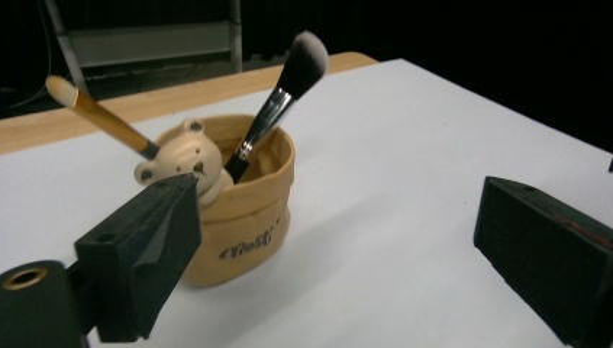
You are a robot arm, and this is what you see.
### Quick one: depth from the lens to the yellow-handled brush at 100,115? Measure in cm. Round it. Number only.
11

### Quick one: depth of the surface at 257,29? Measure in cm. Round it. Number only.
211

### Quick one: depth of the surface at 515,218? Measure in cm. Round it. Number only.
8

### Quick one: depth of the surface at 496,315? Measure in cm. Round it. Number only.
20

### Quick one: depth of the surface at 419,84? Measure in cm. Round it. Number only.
47

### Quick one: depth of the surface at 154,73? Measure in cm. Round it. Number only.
191

